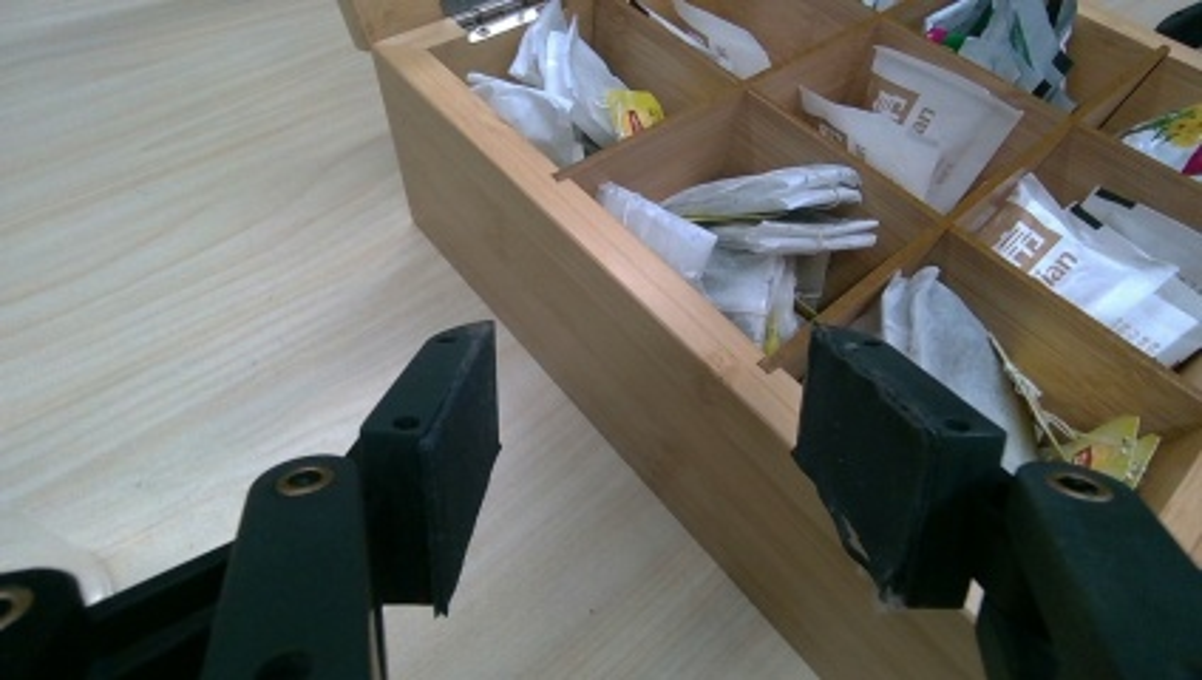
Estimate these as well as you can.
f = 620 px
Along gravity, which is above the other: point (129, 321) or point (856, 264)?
Point (856, 264)
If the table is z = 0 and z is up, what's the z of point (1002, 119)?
70 mm
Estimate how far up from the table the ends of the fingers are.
84 mm
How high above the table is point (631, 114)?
63 mm
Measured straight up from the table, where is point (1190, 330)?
49 mm
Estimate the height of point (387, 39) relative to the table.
74 mm
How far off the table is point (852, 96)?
55 mm
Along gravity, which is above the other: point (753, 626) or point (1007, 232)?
Point (1007, 232)
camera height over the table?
179 mm
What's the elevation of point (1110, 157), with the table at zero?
73 mm
